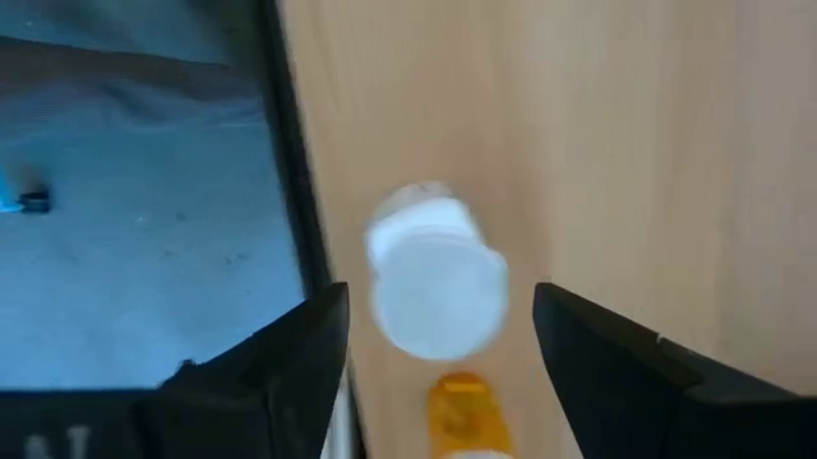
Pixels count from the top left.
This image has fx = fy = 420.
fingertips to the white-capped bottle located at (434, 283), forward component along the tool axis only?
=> About 1.2 centimeters.
